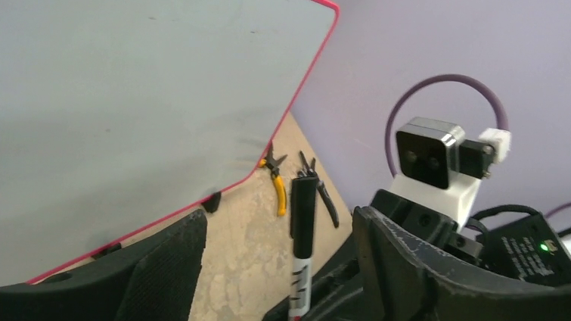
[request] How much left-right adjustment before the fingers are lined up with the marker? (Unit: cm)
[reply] right 0.8
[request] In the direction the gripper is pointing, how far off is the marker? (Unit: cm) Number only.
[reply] 0.6
